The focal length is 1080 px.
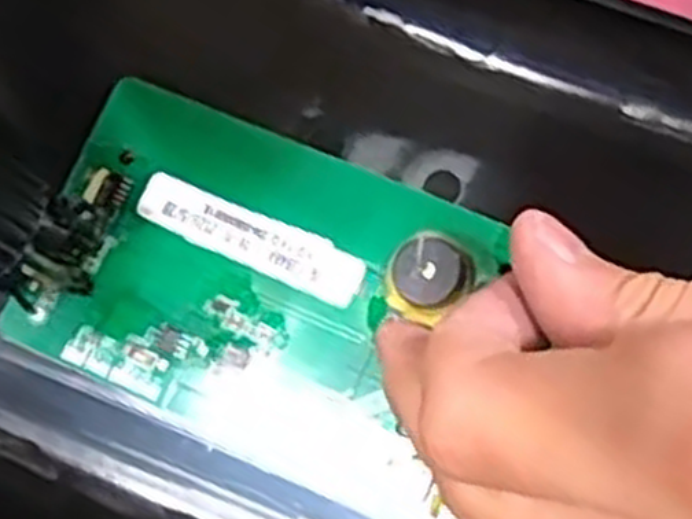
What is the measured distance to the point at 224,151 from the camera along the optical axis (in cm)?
23.4

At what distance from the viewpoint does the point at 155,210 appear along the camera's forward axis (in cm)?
23.1

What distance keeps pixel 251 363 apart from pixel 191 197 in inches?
1.46

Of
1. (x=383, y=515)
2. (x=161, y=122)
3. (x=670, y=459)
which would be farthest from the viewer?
(x=161, y=122)

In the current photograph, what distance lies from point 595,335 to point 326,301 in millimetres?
70

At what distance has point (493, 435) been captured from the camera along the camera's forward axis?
0.14m

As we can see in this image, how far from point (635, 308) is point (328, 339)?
0.07 metres

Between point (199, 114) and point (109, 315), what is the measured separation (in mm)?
46

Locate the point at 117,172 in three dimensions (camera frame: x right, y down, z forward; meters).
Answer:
(-0.047, -0.018, 0.234)

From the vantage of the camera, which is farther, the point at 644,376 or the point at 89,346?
the point at 89,346

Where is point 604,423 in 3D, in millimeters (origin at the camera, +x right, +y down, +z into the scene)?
(32, 20, 131)

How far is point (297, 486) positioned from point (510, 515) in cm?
7.3

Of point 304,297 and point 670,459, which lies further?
point 304,297

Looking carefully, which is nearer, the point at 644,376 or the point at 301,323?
the point at 644,376

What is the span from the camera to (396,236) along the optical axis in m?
0.22

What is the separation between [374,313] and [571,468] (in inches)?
3.48

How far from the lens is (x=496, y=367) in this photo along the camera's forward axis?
0.493 feet

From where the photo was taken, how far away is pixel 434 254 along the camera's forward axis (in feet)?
0.69

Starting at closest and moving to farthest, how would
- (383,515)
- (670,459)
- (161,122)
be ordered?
(670,459)
(383,515)
(161,122)

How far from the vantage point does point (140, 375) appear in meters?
0.23

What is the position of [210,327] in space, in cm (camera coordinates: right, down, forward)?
(-2.7, 1.4, 22.5)

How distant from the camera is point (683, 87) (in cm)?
21.7

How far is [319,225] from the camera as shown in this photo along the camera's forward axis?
0.22m
